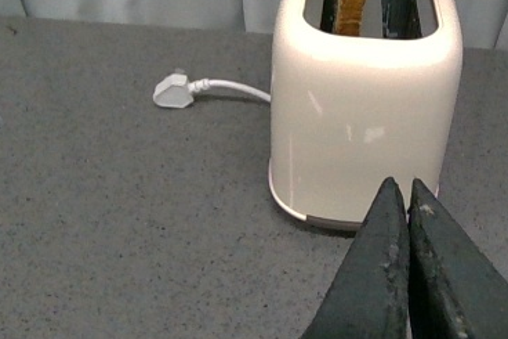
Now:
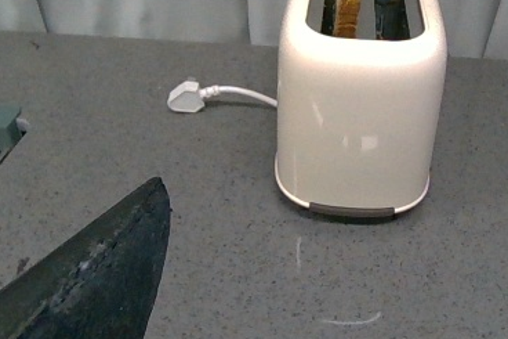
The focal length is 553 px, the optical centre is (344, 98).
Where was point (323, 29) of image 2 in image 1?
[323, 22]
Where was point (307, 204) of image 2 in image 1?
[303, 216]
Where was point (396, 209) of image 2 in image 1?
hidden
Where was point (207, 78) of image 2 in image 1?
[198, 69]
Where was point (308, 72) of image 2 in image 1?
[306, 72]
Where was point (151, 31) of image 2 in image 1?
[138, 15]
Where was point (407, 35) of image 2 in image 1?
[418, 31]
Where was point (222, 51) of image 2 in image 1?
[215, 40]
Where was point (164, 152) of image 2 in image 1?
[149, 153]
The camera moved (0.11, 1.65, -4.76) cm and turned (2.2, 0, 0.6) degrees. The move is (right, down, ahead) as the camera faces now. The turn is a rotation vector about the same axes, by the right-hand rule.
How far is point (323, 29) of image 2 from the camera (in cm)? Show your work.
Same point in image 1: (323, 22)
Lens distortion: small
Without the rotation = (323, 22) rotated by (-2.2, 0, -0.6) degrees = (322, 44)
Disparity in y = 44 − 29 = 15 px
Pixels from centre = 44 − 98 = -54 px
Depth = (focal length × move down − pixels from centre × move ahead) / disparity = (553 × 1.65 − (-54) × (-4.76)) / 15 = (912.45 − 257.04) / 15 = 655.41 / 15 = 43.7 cm
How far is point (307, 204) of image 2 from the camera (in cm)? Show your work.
Same point in image 1: (303, 216)
Lens distortion: small
Without the rotation = (303, 216) rotated by (-2.2, 0, -0.6) degrees = (304, 239)
Disparity in y = 239 − 204 = 35 px
Pixels from centre = 239 − 98 = 141 px
Depth = (focal length × move down − pixels from centre × move ahead) / disparity = (553 × 1.65 − 141 × (-4.76)) / 35 = (912.45 − (-671.16)) / 35 = 1583.61 / 35 = 45.2 cm
